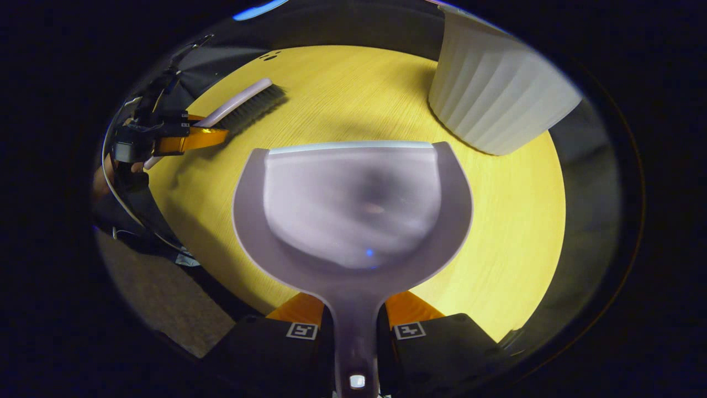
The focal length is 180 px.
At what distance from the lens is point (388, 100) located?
231mm

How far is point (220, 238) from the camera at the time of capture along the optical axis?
18.6 cm

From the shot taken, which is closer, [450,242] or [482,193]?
[450,242]

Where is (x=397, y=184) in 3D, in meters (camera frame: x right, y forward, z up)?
(0.042, 0.169, 0.021)

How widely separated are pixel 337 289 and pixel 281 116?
0.893ft

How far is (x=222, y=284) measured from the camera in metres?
0.168

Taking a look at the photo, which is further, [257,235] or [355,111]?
[355,111]

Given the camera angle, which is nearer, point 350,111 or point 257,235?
point 257,235

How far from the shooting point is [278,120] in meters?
0.226

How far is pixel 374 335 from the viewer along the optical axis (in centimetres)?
7.2

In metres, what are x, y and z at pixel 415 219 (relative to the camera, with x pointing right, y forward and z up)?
(0.058, 0.161, -0.017)

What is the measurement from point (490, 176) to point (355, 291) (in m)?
0.240

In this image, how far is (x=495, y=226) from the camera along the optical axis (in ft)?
0.583

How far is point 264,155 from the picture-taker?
0.173m

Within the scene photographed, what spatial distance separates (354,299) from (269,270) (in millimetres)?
66

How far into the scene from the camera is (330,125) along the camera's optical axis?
0.219 m

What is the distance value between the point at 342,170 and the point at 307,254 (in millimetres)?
98

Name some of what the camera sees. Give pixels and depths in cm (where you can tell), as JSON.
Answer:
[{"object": "lilac dustpan", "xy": [353, 204], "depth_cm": 16.7}, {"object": "broom", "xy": [243, 105], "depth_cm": 19.2}, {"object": "bin", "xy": [497, 94]}, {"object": "grey floor", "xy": [165, 298]}]
